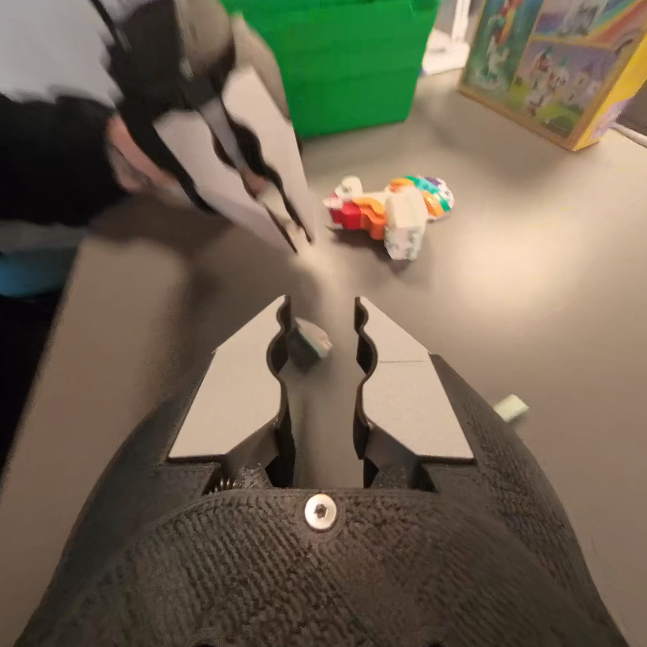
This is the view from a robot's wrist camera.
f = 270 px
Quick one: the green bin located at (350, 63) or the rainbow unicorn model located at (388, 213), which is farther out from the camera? The green bin is the more distant one.
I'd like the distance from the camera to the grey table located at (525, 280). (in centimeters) 20.4 cm from the camera.
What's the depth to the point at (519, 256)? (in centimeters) Depth: 21.7 cm.
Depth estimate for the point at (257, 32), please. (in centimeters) Its depth is about 24.6 cm.
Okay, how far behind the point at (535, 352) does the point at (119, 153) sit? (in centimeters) Just about 6.9 cm.
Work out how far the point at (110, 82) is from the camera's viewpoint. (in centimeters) Its depth is about 197.8 cm.
